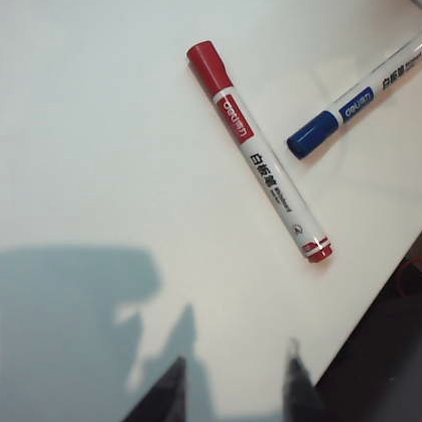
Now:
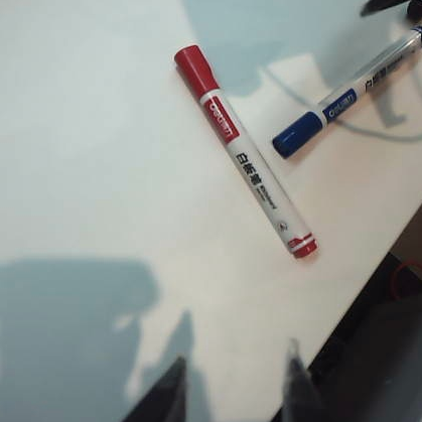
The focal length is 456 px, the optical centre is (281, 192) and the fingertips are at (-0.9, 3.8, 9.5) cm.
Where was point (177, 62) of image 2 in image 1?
[190, 59]
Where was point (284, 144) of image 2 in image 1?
[299, 144]
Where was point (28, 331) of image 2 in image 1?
[28, 321]
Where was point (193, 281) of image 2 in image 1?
[200, 278]
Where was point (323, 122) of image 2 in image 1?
[339, 121]
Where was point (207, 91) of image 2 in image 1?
[221, 89]
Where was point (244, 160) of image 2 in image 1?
[258, 161]
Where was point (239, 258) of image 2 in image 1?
[250, 260]
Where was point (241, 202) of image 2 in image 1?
[253, 203]
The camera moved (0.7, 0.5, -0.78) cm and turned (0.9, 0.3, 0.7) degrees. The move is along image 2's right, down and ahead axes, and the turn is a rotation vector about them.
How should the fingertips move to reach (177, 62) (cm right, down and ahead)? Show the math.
Match in image 1: (190, 59)
Lens distortion: small
With the camera's turn undone = (190, 59) rotated by (-0.9, -0.3, -0.7) degrees = (186, 68)
Shift in x = 186 - 177 = 9 px, too small to triangulate
Estimated depth: about 27.8 cm
Right of the camera = (x - centre x) * depth / focal length = (177 - 281) * 27.8 / 456 = -6.3 cm
Down from the camera = (y - centre y) * depth / focal length = (62 - 192) * 27.8 / 456 = -7.9 cm
Offset = (right, down, depth) - fingertips = (-6.3, -7.9, 27.8) - (-0.9, 3.8, 9.5) = (-5.4, -11.7, 18.3) cm
Would closing now pinch that exact spot? no
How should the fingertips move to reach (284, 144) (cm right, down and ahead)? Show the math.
Match in image 1: (299, 144)
Lens distortion: small
With the camera's turn undone = (299, 144) rotated by (-0.9, -0.3, -0.7) degrees = (296, 151)
Shift in x = 296 - 284 = 12 px
Pixels from centre = 296 - 281 = 15 px
Depth = (focal length * move right - pixels from centre * move ahead) / shift = (456 * 0.7 - 15 * (-0.78)) / 12 = (319.2 - (-11.7)) / 12 = 330.9 / 12 = 27.6 cm
Right of the camera = (x - centre x) * depth / focal length = (284 - 281) * 27.6 / 456 = 0.2 cm
Down from the camera = (y - centre y) * depth / focal length = (144 - 192) * 27.6 / 456 = -2.9 cm
Offset = (right, down, depth) - fingertips = (0.2, -2.9, 27.6) - (-0.9, 3.8, 9.5) = (1.1, -6.7, 18.1) cm
Would closing now pinch that exact spot? no
